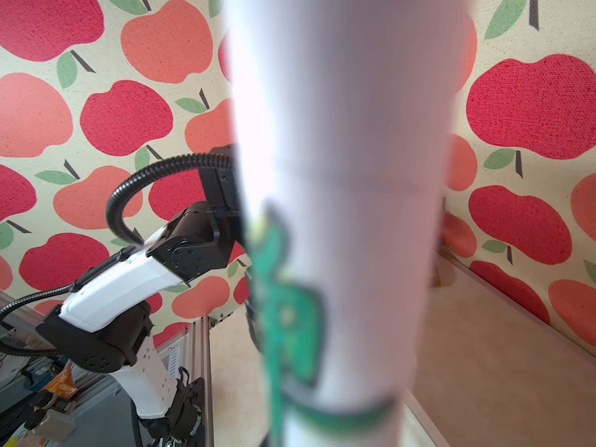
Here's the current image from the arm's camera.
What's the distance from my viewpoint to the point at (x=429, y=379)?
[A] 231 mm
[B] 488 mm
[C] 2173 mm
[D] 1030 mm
B
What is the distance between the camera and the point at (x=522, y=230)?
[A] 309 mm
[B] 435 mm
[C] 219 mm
B
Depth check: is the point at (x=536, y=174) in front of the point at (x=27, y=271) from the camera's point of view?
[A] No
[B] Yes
B
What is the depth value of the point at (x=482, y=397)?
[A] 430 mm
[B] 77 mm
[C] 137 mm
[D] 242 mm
A
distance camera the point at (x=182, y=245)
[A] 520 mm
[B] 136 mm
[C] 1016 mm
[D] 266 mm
D
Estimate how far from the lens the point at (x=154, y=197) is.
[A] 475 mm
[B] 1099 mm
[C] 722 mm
C
